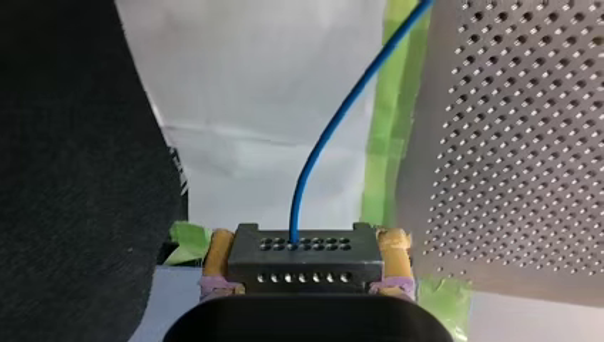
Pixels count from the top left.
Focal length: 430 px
Camera-to-surface at (124, 201) range?
Answer:
That's 52.6 cm.
With the surface at (47, 94) as zero, what's the depth of the surface at (275, 195)?
Answer:
by 14.2 cm
What's the camera's distance to the surface at (56, 302)?
Answer:
Around 42.5 cm.
